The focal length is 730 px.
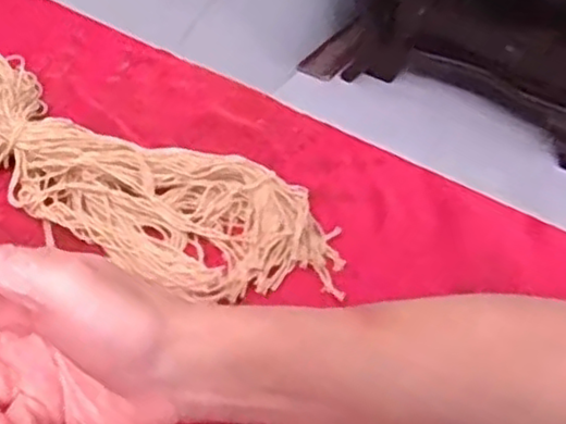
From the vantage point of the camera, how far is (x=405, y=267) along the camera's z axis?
0.474 m

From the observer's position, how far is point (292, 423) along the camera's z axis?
33.5 cm

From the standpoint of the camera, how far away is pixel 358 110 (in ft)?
6.667

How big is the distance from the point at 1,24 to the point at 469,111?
1.494 meters

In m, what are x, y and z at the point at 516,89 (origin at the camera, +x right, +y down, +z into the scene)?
(0.546, -0.290, 1.776)

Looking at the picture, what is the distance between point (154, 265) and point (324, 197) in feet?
0.430

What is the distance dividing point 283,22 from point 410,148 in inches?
19.57

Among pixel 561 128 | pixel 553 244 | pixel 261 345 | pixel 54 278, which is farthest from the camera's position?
pixel 561 128

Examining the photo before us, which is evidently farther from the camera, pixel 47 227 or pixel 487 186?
pixel 487 186

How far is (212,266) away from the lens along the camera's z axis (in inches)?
17.62

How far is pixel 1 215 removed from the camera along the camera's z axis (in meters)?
0.459

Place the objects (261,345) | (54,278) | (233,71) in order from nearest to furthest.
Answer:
(54,278), (261,345), (233,71)

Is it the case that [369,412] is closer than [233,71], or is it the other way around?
[369,412]

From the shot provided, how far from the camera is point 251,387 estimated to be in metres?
0.319

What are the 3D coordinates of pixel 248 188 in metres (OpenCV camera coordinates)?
(-0.023, -0.016, 0.489)

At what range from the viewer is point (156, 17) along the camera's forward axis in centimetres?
192.7

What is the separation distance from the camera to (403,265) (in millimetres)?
476

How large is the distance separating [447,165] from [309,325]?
176.0cm

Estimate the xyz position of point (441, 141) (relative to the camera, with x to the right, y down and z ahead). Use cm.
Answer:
(42.0, -18.9, 200.3)

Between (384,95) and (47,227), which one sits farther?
(384,95)

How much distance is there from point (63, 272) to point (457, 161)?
5.946 feet

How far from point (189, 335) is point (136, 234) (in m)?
0.163

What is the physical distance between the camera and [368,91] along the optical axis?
6.530ft
